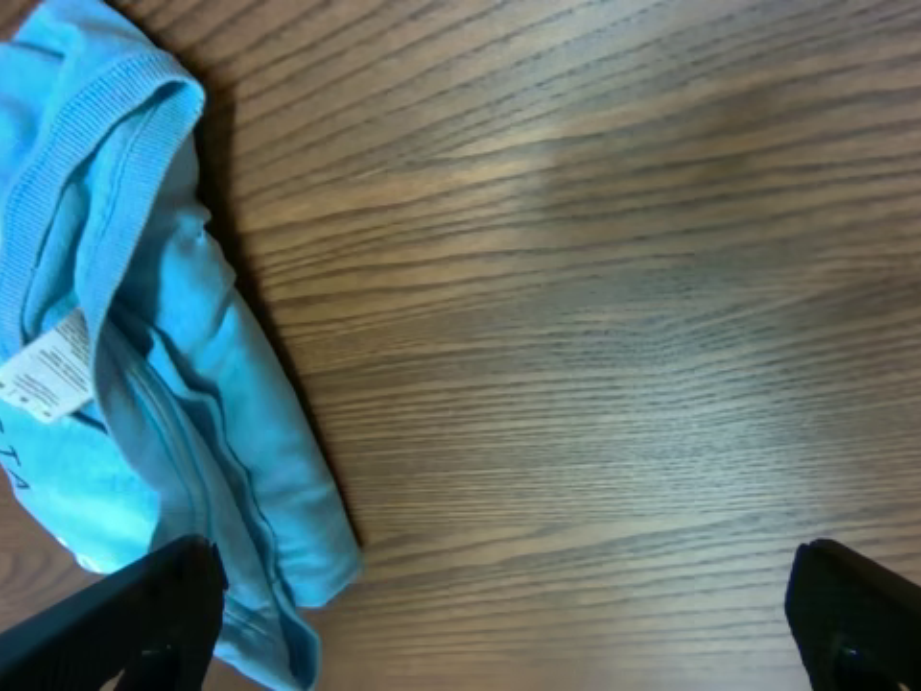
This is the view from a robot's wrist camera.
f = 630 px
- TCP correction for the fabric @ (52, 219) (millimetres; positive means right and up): [-146, 25]
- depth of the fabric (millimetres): 198
